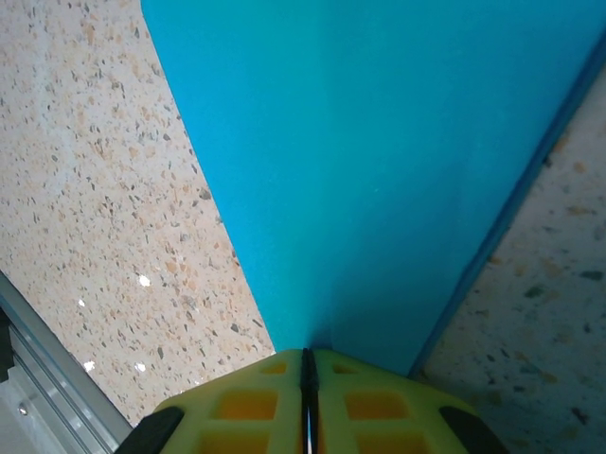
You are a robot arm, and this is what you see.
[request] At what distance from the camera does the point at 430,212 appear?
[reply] ~6.6 centimeters
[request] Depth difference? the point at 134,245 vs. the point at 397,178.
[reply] ~6.3 centimeters
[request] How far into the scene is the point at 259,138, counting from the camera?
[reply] ~8.4 centimeters
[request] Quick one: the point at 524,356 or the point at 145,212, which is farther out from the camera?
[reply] the point at 145,212
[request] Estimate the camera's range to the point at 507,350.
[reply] ~6.5 centimeters
